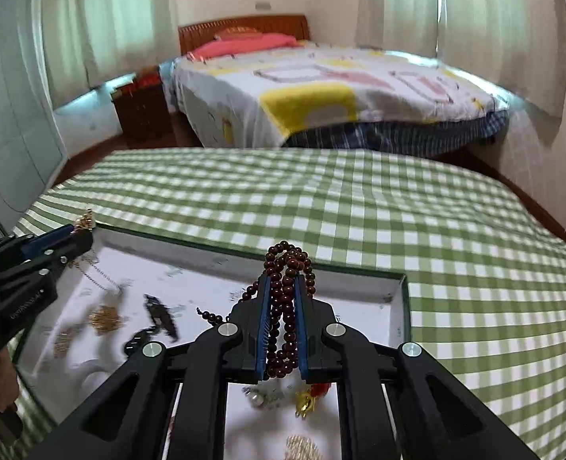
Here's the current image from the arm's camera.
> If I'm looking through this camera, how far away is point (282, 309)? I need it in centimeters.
11.3 centimeters.
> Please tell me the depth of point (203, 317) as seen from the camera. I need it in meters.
0.179 meters.
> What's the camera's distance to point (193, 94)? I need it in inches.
37.0 inches.
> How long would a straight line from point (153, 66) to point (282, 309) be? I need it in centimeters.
228.2 centimeters.
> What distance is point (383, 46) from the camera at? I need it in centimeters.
132.3 centimeters.
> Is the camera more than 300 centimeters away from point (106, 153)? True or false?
False.
